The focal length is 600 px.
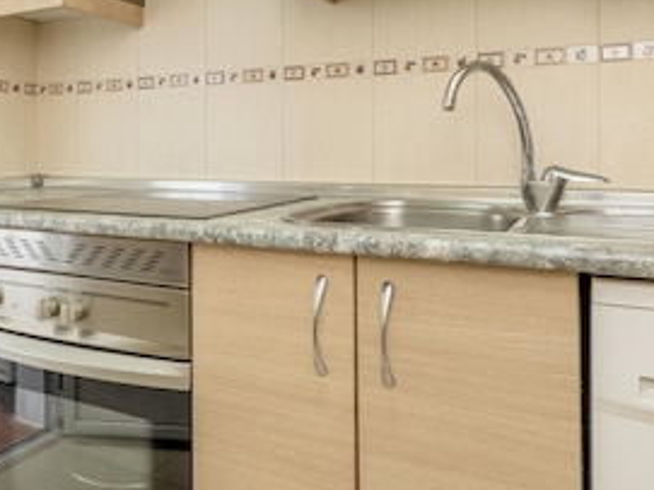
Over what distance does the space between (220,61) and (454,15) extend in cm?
66

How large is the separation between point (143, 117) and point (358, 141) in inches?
28.0

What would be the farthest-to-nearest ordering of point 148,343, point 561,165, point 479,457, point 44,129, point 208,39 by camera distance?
point 44,129 → point 208,39 → point 561,165 → point 148,343 → point 479,457

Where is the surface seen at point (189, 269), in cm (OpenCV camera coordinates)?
(-24, 4, 104)

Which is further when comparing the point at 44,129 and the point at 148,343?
the point at 44,129

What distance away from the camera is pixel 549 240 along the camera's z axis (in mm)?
837

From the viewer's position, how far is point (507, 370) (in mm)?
862

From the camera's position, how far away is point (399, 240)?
0.87 m

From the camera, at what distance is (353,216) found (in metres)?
1.34

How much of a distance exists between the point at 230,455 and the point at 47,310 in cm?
47

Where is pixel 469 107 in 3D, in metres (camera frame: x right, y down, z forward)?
(0.33, -0.34, 1.43)

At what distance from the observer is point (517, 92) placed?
53.8 inches

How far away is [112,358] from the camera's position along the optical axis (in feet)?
3.72

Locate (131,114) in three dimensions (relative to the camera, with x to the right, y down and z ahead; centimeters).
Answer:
(-62, -42, 181)

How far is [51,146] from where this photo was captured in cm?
195

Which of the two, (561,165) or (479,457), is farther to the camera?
(561,165)

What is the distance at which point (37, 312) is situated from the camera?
120cm

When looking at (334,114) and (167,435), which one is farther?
(334,114)

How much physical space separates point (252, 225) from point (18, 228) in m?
0.54

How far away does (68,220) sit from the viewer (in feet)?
3.65

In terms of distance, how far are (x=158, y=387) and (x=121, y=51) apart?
1.16 metres

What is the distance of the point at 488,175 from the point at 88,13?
1169 mm

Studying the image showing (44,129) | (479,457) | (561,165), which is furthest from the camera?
(44,129)
